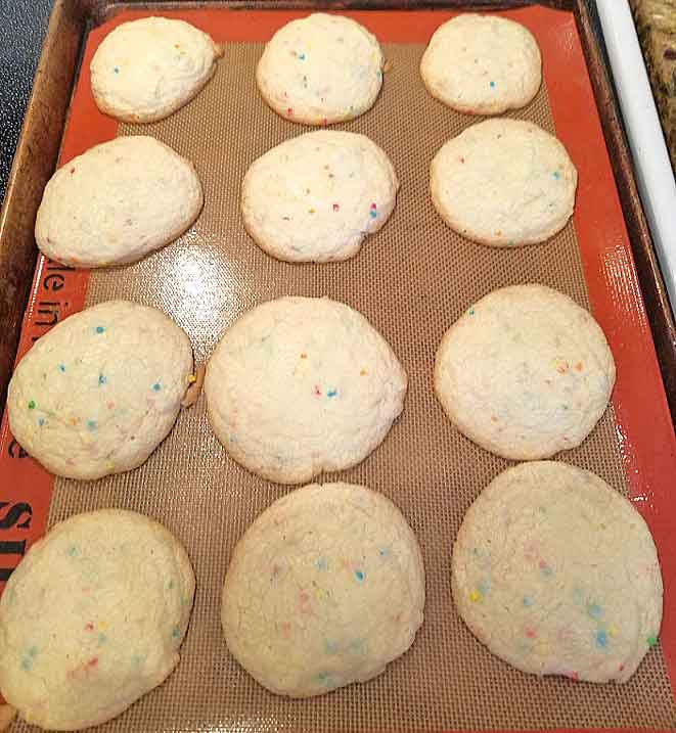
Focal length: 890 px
The camera depth at the cookie with colorful sprinkles seen at (x=558, y=574) is 30 centimetres.
Between the spot at pixel (x=133, y=51) and the spot at pixel (x=204, y=559), the one more in the foreground is the spot at pixel (x=204, y=559).
The distance from the camera to the spot at pixel (x=351, y=407) is 32 centimetres.
The spot at pixel (x=593, y=194) sits 36 centimetres from the camera.
